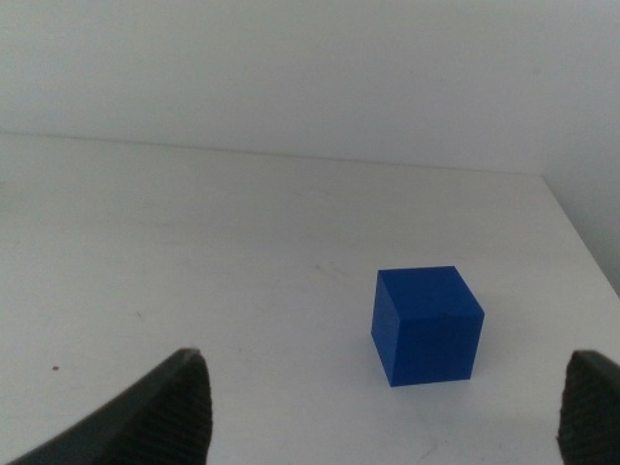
[request] What's the straight-line gap from fingertip to the blue cube at (426, 324)?
[reply] 211 mm.
